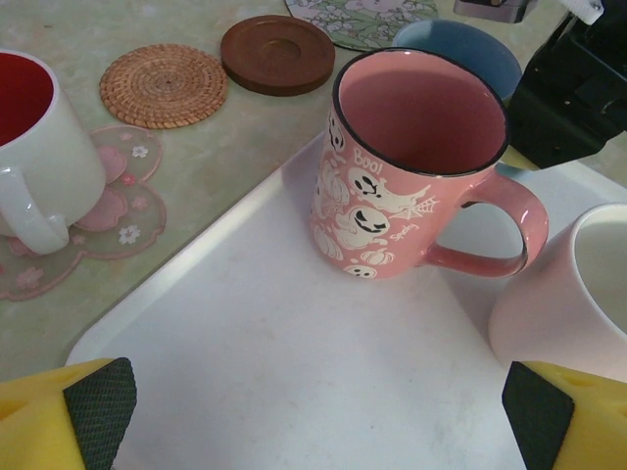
[INFO] hand-cam up/down offset from the gripper axis to the brown coaster at (162, 85): 2.4 cm up.
[INFO] the white mug at (51, 165) left/right from fingers: 15.0 cm left.
[INFO] the patterned coaster at (124, 222) ahead of fingertips along the gripper's pointing direction: 16.5 cm.
[INFO] the brown coaster at (162, 85) along-axis offset from the gripper tips: 28.2 cm.
[INFO] the tray at (277, 361) ahead of fingertips along the gripper's pointing direction: 9.5 cm.
[INFO] hand-frame displacement to the pink mug at (416, 136): 5.9 cm right, 1.0 cm up and 17.0 cm forward.
